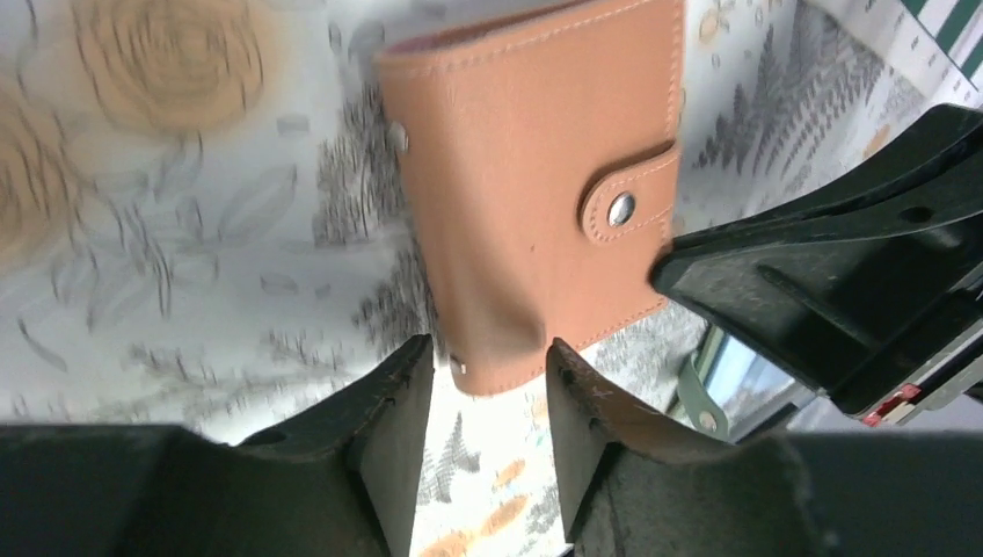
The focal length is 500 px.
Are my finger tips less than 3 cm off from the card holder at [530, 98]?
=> No
